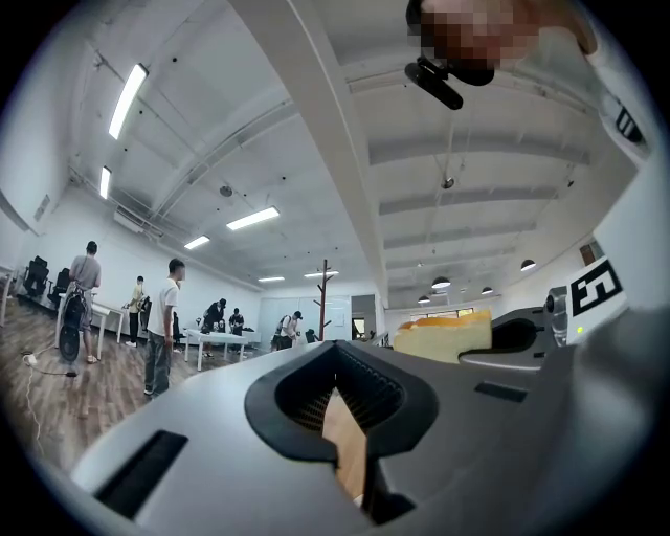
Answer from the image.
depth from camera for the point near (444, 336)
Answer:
0.5 feet
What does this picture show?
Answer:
A wide-angle view from a gripper in a large white room, with several people standing near white tables in the background.
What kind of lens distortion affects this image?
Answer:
Fisheye distortion with dark corners
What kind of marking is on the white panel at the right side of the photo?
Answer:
A black-and-white square fiducial marker
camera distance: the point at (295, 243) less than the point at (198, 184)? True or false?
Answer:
False
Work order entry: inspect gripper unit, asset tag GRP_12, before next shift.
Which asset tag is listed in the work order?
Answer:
GRP_12
